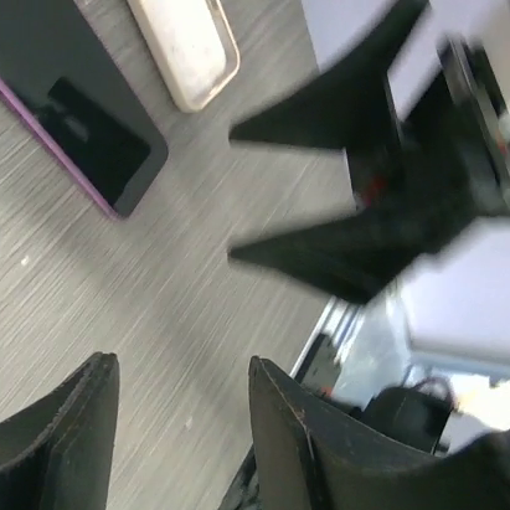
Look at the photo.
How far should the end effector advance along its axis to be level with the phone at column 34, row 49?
About 0.181 m.
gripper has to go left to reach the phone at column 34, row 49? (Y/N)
Y
